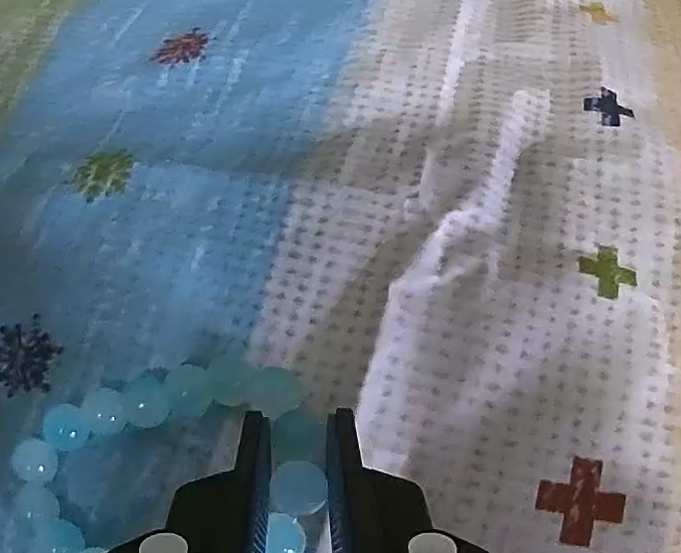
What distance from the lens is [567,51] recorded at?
18.5 cm

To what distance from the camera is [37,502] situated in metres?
0.125

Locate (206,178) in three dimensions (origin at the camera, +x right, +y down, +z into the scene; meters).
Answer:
(-0.037, -0.027, 0.164)

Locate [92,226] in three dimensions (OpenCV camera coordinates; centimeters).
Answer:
(-6.8, -1.4, 16.0)

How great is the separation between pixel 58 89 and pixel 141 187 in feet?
0.205

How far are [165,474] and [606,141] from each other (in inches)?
5.86

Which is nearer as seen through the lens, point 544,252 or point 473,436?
point 473,436

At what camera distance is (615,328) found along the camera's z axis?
137mm

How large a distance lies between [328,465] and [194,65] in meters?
0.139

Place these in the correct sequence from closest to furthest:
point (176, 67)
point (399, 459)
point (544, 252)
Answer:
point (399, 459), point (544, 252), point (176, 67)

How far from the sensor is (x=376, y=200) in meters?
0.157

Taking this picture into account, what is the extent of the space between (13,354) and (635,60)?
8.42 inches

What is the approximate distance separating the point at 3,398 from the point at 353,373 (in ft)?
0.296

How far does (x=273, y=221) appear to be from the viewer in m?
0.156

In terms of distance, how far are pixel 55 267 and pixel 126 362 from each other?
0.123ft

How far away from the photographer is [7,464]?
130 mm

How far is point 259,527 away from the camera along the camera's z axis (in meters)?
0.089

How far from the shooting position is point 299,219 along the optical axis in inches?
6.12

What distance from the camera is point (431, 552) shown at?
0.078 meters

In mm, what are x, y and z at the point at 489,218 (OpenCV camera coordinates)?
(38, -15, 152)

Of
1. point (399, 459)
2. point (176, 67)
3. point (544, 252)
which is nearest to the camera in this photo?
point (399, 459)

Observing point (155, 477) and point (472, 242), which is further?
point (472, 242)

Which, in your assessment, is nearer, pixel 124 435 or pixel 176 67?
pixel 124 435
